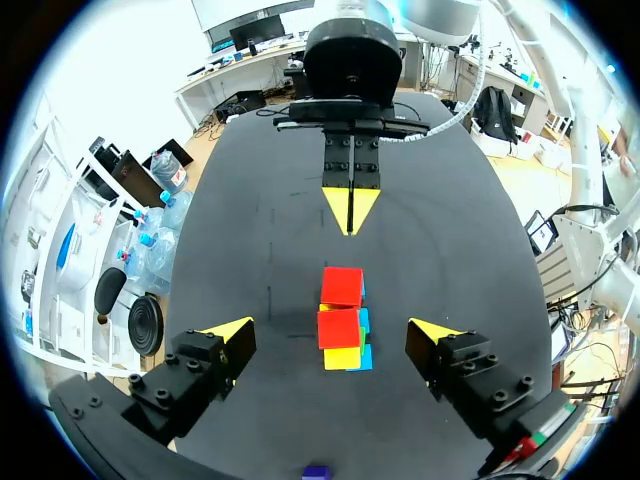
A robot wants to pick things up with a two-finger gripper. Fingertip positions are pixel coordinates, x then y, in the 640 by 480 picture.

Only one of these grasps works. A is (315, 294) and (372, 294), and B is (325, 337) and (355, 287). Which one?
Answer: A

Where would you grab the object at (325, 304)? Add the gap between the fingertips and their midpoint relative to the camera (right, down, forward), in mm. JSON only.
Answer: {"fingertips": [[311, 311], [370, 313]], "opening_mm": 53, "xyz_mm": [10, 61, 182]}

